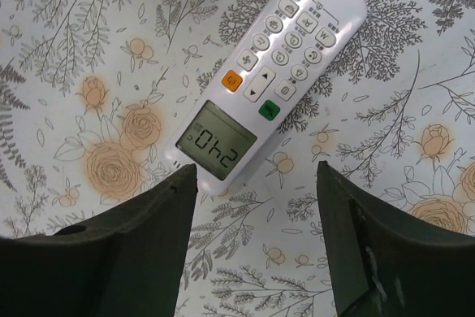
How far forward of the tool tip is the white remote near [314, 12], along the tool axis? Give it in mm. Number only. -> 71
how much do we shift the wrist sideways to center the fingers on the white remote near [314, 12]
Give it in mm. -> 29 right
